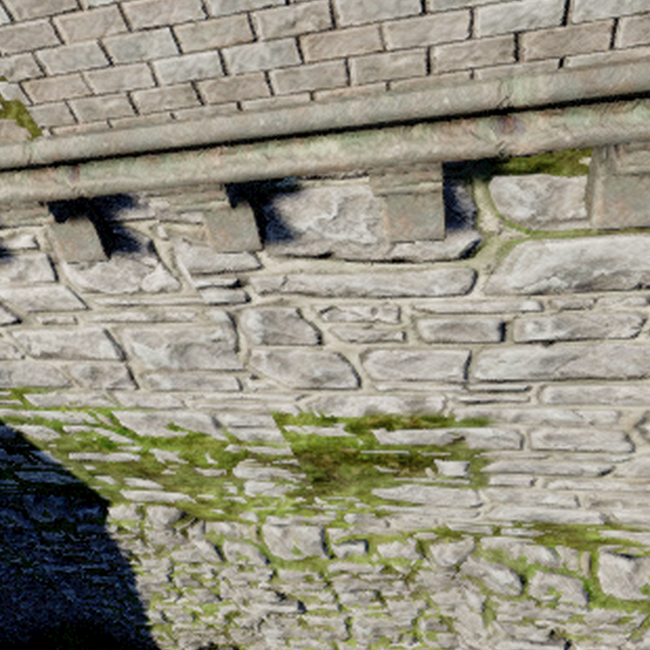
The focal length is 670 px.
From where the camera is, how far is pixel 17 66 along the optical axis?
2318mm

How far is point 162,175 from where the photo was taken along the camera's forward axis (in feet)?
9.75

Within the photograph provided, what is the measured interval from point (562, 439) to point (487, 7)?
5.02 metres

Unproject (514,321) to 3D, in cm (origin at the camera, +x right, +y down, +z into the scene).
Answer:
(122, -7, 480)

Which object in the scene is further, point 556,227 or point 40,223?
point 556,227

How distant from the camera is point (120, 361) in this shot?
577 centimetres

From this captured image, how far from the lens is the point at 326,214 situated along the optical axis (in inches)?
152

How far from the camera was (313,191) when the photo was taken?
369 centimetres

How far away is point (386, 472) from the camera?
7.70 m

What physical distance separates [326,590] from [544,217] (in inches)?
344

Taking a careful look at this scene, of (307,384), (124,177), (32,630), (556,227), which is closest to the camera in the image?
(124,177)

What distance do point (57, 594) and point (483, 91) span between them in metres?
13.3

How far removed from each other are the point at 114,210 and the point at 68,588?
35.0 ft

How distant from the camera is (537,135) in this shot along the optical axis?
2720 millimetres

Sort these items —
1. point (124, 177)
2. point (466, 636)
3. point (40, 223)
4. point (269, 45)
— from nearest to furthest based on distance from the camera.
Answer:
point (269, 45), point (124, 177), point (40, 223), point (466, 636)

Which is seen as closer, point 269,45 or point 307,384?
point 269,45

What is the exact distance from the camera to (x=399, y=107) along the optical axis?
242 centimetres

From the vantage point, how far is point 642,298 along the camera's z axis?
14.7 feet

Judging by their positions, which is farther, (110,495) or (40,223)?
(110,495)

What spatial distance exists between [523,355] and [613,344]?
57 centimetres

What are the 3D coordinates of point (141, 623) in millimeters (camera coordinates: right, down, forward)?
(-3499, 5438, 13042)

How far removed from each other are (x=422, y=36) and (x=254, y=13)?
568 mm

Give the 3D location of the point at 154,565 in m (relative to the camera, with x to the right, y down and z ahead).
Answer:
(-2.84, 3.80, 11.26)
